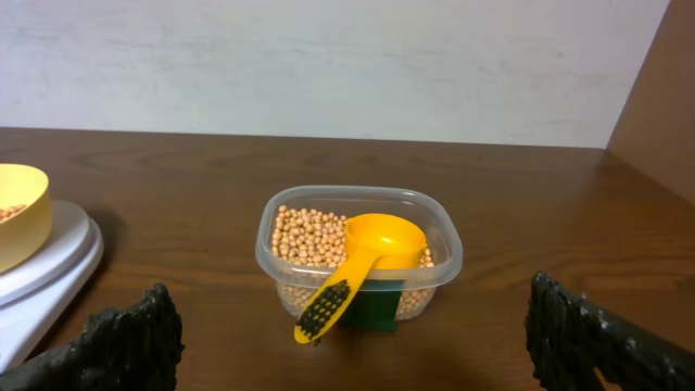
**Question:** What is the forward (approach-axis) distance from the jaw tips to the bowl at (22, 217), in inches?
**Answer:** 6.0 in.

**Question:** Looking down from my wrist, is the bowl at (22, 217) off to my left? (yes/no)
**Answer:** Yes.

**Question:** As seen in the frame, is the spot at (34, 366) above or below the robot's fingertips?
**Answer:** Below.

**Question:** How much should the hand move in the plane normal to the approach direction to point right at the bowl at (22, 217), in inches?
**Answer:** 9.3 in to the left; 2.0 in down.

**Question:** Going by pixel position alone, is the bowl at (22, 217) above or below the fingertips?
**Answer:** Above.

